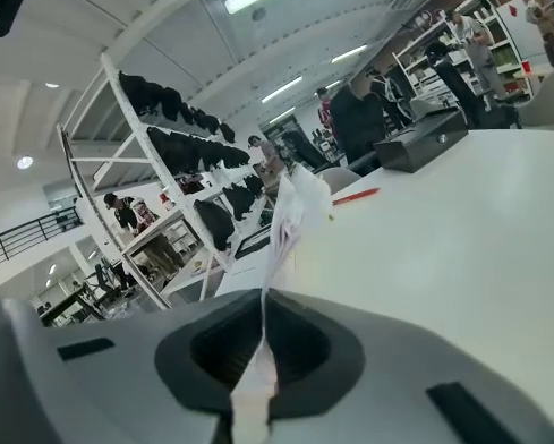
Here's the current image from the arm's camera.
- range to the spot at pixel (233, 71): 90.7 inches
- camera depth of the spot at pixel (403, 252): 7.7 inches
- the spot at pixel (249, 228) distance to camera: 48.5 inches
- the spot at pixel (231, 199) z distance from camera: 42.3 inches
